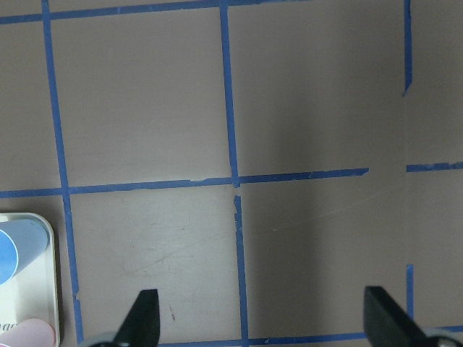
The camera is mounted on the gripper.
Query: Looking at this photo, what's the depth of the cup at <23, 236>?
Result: ~41.4 centimetres
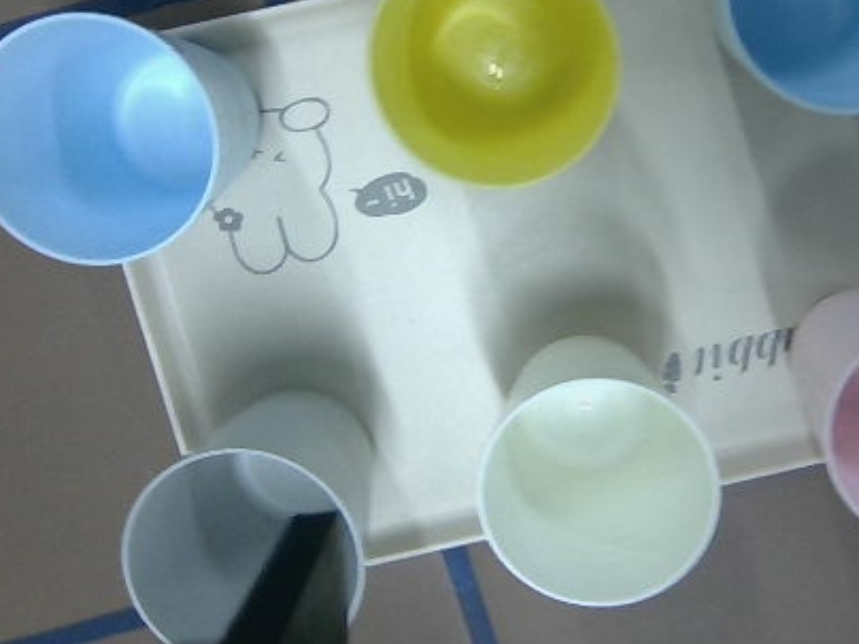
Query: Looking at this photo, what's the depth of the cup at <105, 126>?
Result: ~35.2 centimetres
